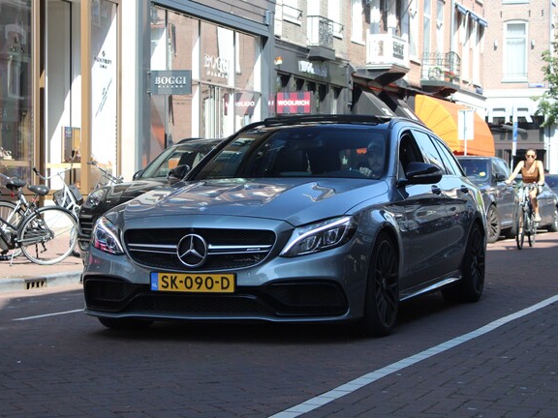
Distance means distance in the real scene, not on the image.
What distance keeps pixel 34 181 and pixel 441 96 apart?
29.0 m

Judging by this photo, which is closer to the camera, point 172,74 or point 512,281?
point 512,281

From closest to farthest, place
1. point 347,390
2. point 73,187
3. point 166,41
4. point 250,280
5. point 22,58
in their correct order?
point 347,390
point 250,280
point 73,187
point 22,58
point 166,41

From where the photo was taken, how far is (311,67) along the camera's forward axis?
33.8 m

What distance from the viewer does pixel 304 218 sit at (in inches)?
299

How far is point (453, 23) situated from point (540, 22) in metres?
15.5

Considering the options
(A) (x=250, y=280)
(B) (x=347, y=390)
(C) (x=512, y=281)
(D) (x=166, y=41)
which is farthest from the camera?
(D) (x=166, y=41)

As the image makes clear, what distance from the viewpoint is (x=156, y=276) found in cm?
759

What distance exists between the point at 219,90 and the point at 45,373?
22.5 metres

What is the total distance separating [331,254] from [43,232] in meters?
7.64

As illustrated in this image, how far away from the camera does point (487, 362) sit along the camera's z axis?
716 cm

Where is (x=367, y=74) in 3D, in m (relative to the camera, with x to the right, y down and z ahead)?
(2.91, -4.41, 37.76)

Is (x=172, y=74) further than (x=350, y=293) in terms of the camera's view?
Yes

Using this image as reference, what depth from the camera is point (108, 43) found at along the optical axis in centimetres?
2393

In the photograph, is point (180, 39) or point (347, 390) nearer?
point (347, 390)

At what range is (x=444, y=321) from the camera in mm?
9390

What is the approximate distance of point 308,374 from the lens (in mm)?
6679

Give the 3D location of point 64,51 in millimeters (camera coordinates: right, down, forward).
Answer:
(-4233, -3105, 22701)

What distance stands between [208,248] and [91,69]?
16.2 metres

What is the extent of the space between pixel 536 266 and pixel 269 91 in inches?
646

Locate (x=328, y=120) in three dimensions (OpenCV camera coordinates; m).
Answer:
(0.42, -0.74, 9.57)

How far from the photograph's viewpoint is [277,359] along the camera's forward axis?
7.24 m

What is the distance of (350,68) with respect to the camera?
119 ft
